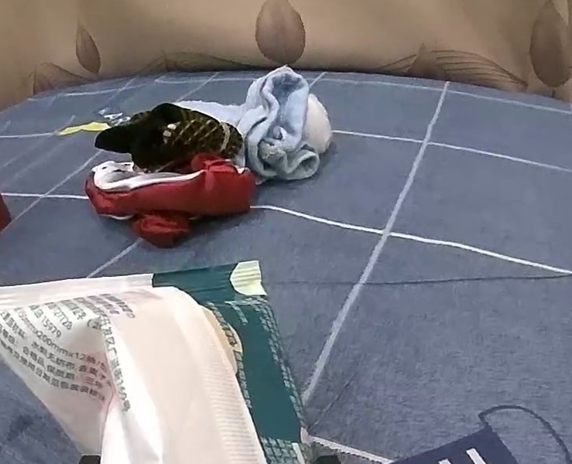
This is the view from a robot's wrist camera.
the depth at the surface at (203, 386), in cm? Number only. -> 9
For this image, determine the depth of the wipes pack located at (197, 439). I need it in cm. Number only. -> 8
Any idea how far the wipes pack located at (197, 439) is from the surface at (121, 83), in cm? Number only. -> 59
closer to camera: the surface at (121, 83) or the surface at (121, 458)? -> surface at (121, 458)
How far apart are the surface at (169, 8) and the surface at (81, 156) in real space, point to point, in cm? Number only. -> 23
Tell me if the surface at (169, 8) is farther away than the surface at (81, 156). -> Yep
